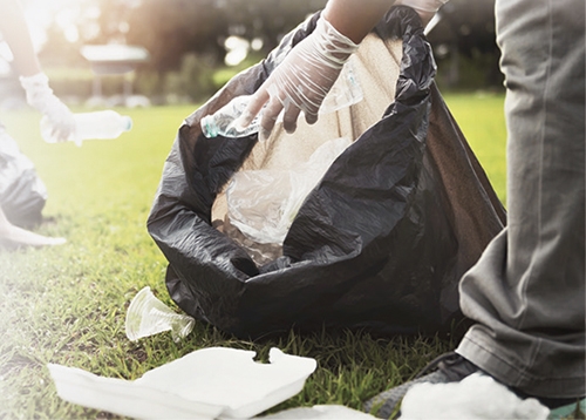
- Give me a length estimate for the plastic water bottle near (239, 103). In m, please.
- Somewhere around 0.23 meters.
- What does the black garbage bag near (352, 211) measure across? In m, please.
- Close to 0.43 meters.
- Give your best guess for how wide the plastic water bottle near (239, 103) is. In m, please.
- Probably around 0.05 meters.
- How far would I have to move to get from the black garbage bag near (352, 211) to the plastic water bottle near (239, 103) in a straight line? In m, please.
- I'd say 0.27 meters.
